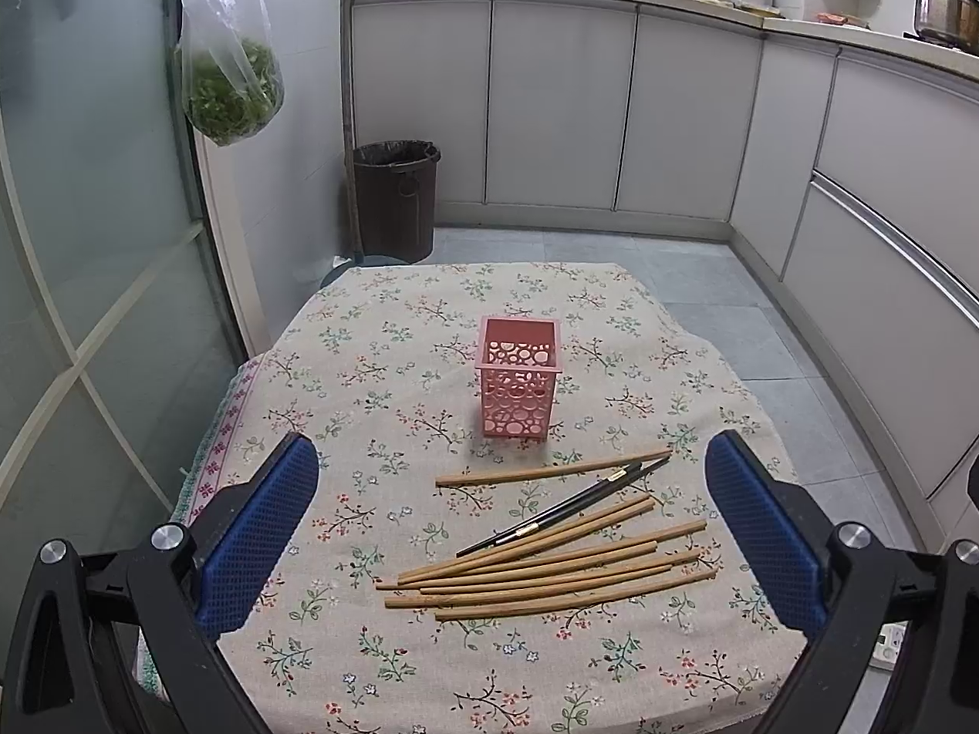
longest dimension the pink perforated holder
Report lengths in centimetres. 12.4 centimetres.
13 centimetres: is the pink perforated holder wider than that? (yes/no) No.
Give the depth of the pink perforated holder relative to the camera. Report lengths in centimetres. 43.1 centimetres.
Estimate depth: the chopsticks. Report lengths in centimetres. 35.3 centimetres.
